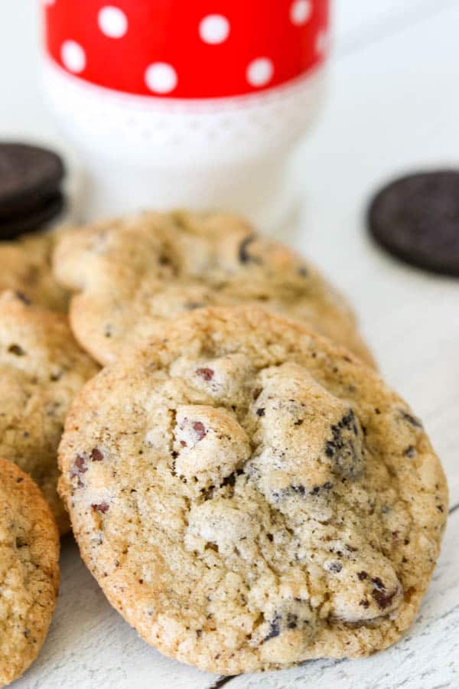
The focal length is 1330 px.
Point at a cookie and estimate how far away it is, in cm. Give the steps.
Position in the image: (252, 494)
Edges: (80, 393), (423, 592)
Size in the image = √((423 − 80)² + (592 − 393)²) = 397 px
Real size ≈ 7.2 cm
Depth = focal length × real size / size in the image = 1330 × 7.2 / 397 = 24.1 cm
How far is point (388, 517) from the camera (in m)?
0.247
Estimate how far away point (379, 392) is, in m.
0.261
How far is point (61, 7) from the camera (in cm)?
31.4
